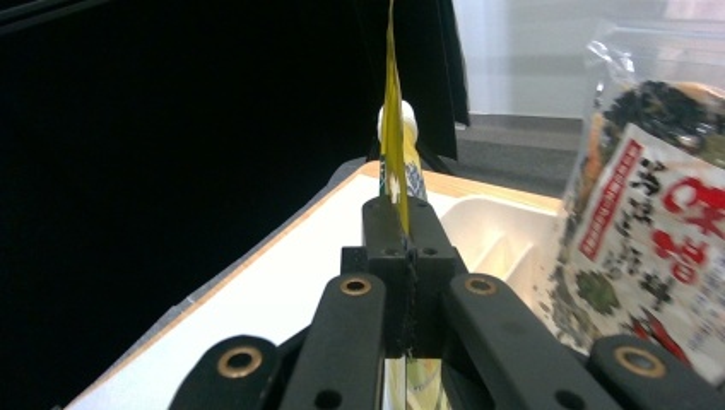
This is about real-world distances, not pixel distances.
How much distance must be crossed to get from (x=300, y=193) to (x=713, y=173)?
1355 millimetres

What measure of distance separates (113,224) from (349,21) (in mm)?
1015

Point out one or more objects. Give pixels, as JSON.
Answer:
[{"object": "pouch", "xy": [394, 128]}]

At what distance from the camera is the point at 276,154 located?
4.319 ft

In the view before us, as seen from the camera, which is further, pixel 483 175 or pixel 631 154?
pixel 483 175

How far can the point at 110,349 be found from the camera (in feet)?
3.647

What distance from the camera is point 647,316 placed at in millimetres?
192

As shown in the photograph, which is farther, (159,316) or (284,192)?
(284,192)

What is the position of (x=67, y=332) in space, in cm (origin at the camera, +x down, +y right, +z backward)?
(34.9, -80.9, -101.5)

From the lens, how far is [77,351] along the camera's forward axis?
41.23 inches

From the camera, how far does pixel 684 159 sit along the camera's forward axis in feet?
0.536

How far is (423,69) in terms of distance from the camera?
4.270 feet

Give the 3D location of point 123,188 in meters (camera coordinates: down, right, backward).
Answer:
(-0.047, -0.648, -1.010)

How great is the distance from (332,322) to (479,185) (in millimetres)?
488

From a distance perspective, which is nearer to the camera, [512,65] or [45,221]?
[45,221]

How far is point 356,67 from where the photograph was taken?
4.661 ft

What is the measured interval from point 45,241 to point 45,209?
8.6 cm

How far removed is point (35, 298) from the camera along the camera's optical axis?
94.3cm
